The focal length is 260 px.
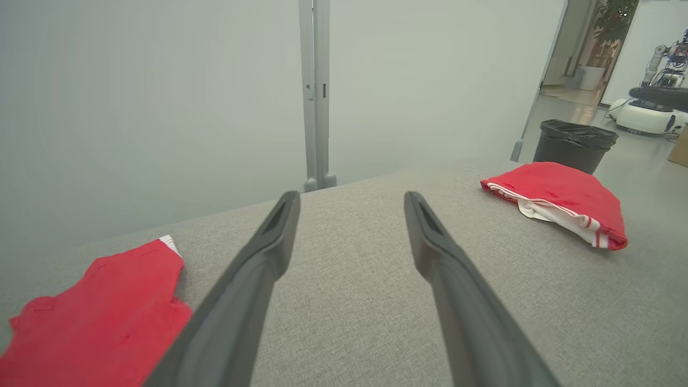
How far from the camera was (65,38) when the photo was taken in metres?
0.431

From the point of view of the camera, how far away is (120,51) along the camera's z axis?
47.6 cm

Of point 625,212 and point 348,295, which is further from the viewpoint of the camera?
point 625,212

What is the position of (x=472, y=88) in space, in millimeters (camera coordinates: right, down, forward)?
(469, -344, 944)

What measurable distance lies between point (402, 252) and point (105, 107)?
2.036ft

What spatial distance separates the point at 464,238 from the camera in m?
0.346

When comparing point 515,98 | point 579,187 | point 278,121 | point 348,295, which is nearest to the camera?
point 348,295

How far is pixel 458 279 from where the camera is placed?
69 mm

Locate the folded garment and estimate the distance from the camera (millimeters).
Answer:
(565, 194), 405 millimeters

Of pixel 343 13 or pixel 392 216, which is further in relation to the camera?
pixel 343 13

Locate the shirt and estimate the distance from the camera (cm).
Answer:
[96, 323], 20.3 cm

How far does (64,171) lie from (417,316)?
71.3 cm

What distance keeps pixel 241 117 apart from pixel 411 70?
0.518 meters

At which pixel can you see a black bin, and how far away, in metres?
(572,145), 1.004 metres

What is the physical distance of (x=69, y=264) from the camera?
29.8 centimetres

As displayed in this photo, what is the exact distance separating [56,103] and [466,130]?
3.844ft

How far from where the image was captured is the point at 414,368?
207 millimetres

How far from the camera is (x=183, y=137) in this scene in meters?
0.589

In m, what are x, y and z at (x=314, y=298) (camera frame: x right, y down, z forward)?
(-0.029, 0.114, 0.260)

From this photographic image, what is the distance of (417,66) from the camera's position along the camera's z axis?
799 mm
